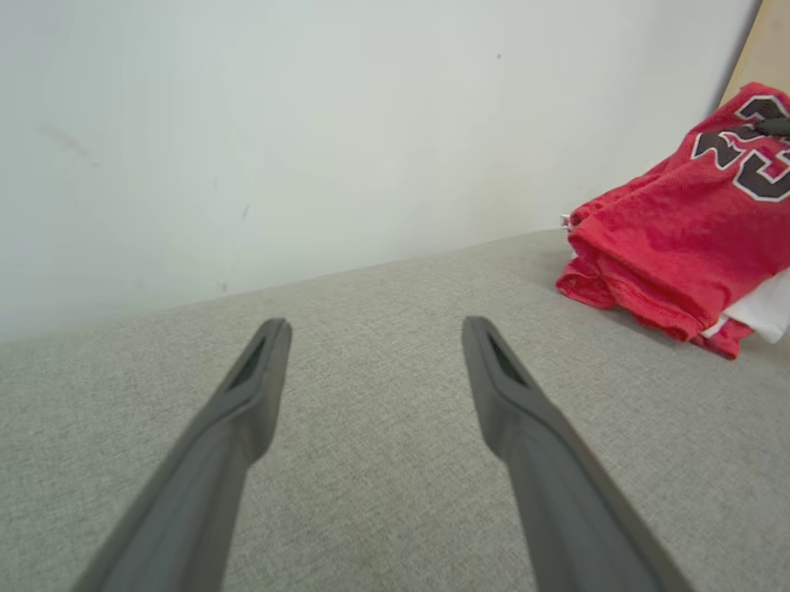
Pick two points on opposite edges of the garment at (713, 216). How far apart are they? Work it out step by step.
Actual size ≈ 11.6 cm
Edge pixels: (670, 156), (762, 282)
Size in the image = sqrt((762 - 670)^2 + (282 - 156)^2) = 156 px
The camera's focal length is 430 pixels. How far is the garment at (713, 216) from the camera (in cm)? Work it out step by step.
Depth = focal length * actual size / size in the image = 430 * 11.6 / 156 = 32.0 cm
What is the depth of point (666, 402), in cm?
23.8
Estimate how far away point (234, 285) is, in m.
0.514
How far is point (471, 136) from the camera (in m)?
0.644
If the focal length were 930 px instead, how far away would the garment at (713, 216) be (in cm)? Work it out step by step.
Depth = focal length * actual size / size in the image = 930 * 11.6 / 156 = 69.2 cm
